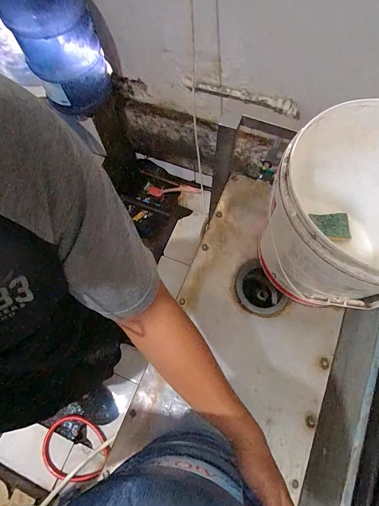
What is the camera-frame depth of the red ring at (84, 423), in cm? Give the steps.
Edges: (75, 414), (75, 482)
True span parallel to the image plane ≈ 27.6 cm
Span in pixels = 482 − 414 = 68 px
Focal length ≈ 290 px
Depth = focal length × true span / span in pixels = 290 × 27.6 / 68 = 117.7 cm
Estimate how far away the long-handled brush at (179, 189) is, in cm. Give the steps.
Edges: (147, 191), (202, 189)
True span parallel to the image plane ≈ 30.9 cm
Span in pixels = √((202 − 147)² + (191 − 189)²) = 55 px
Depth = focal length × true span / span in pixels = 290 × 30.9 / 55 = 162.9 cm
